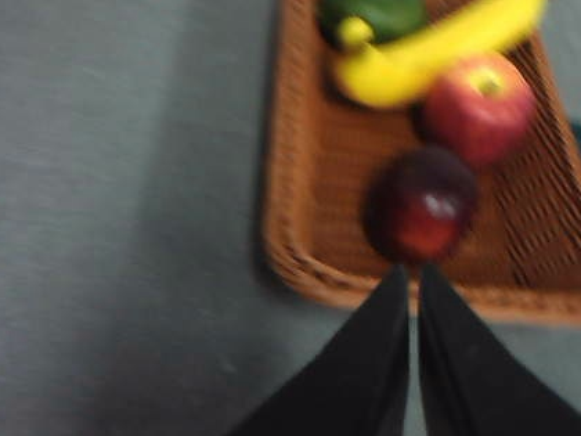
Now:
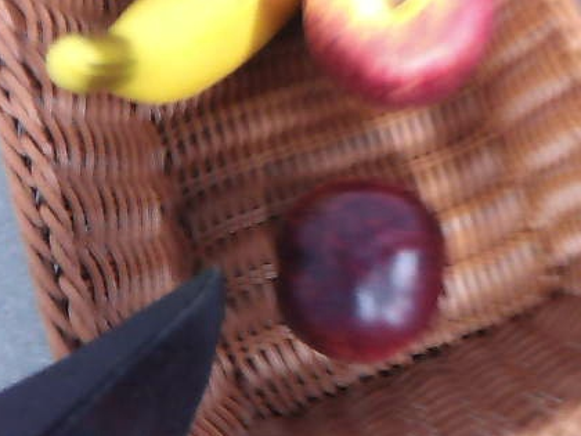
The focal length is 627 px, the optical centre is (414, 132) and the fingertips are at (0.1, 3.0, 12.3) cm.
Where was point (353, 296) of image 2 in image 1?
[424, 196]
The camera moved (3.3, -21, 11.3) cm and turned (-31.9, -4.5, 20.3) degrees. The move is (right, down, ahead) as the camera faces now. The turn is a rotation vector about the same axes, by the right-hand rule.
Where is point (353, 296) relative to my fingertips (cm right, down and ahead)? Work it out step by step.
Same point in image 1: (424, 196)
Lens distortion: small
With the camera's turn undone = (424, 196) rotated by (31.9, 4.5, -20.3) degrees = (434, -186)
Parallax in y = -186 − 296 = -482 px
Pixels from centre = -186 − 132 = -318 px
Depth = (focal length × move down − pixels from centre × move ahead) ÷ parallax = (627 × (-21) − (-318) × 11.3) ÷ (-482) = (-13167 − (-3593.4)) ÷ (-482) = -9573.6 ÷ (-482) = 19.9 cm
Right of the camera = (x − centre x) × depth ÷ focal length = (353 − 414) × 19.9 ÷ 627 = -1.9 cm
Down from the camera = (y − centre y) × depth ÷ focal length = (296 − 132) × 19.9 ÷ 627 = 5.2 cm
Offset = (right, down, depth) − fingertips = (-1.9, 5.2, 19.9) − (0.1, 3.0, 12.3) = (-2.0, 2.2, 7.6) cm
Would closing now pinch that exact spot? no
